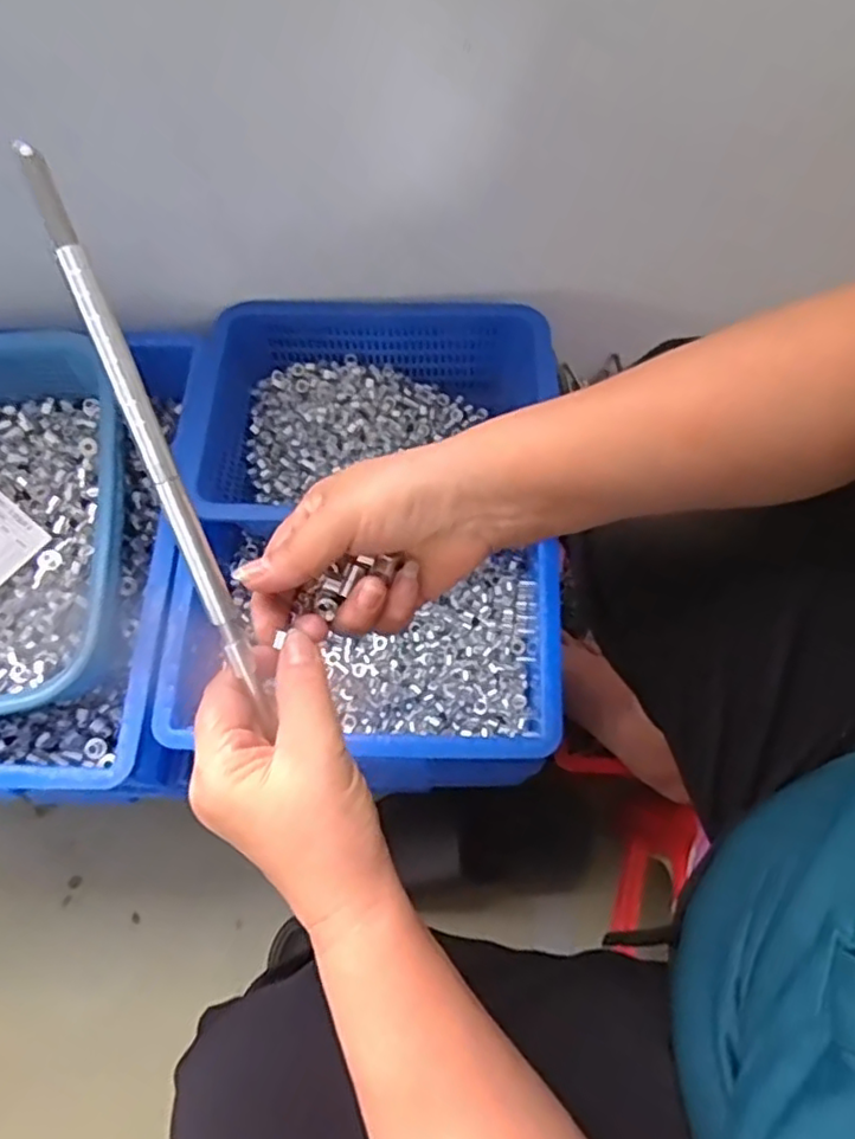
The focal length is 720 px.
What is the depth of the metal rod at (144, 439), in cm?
29.3
